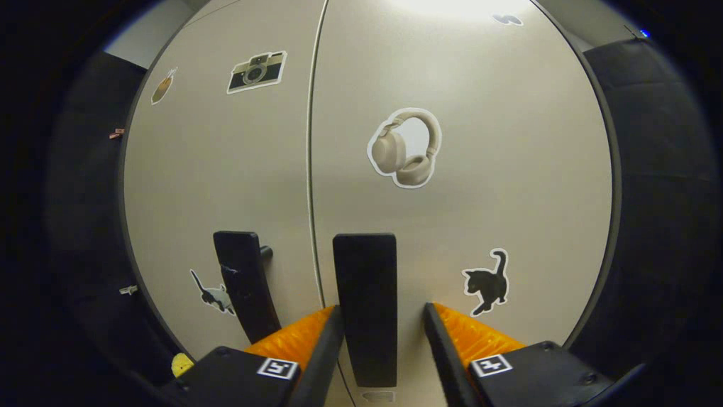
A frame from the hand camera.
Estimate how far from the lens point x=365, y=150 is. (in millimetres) 131 mm.
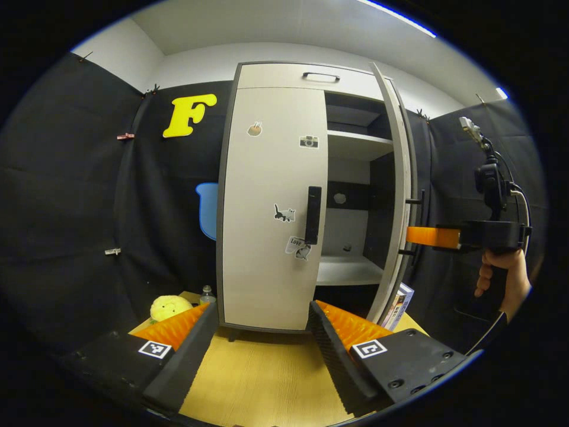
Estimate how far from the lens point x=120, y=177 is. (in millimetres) 745 mm.
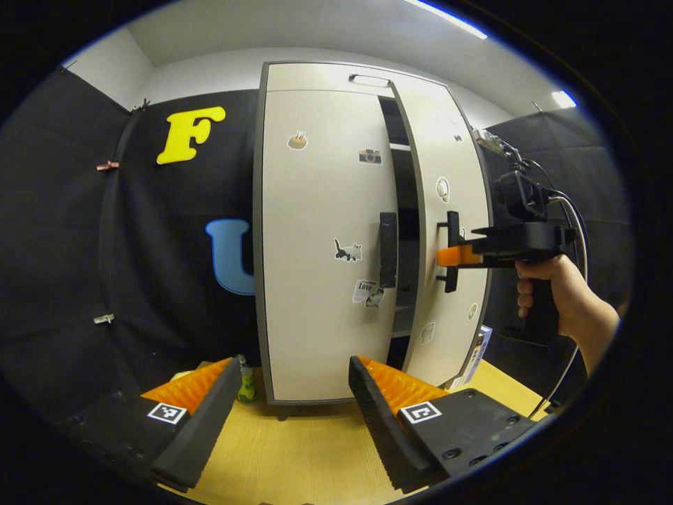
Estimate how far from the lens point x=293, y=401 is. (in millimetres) 430 mm.
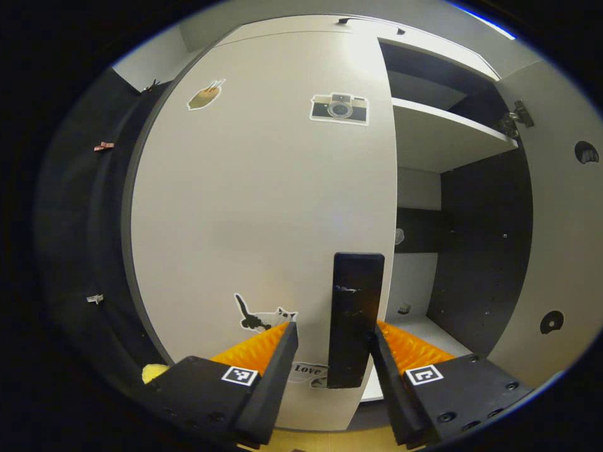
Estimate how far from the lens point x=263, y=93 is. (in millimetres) 149 mm.
